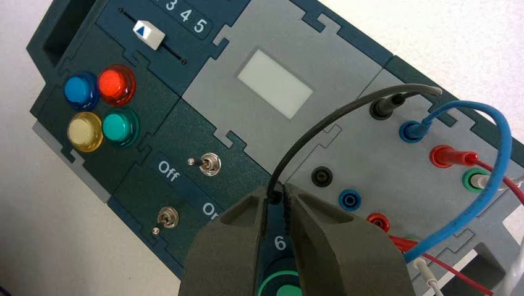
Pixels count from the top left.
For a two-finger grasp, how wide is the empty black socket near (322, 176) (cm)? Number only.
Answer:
1.3
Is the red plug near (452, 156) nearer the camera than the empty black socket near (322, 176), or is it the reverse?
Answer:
red plug
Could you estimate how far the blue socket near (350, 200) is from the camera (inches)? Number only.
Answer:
6.7
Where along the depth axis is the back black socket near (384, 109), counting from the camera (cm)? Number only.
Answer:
15.5
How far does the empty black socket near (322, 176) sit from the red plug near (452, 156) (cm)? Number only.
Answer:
7.2
